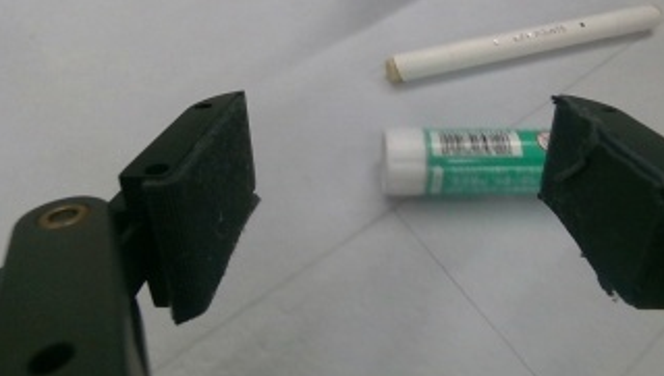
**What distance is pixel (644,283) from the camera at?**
It's roughly 3.0 in from the lens.

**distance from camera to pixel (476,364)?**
The depth is 5.8 in.

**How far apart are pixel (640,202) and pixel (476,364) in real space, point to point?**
Around 3.5 in.

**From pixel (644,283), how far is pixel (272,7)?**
Best guess: 8.0 in.

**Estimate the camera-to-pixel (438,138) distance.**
That's 6.2 in.

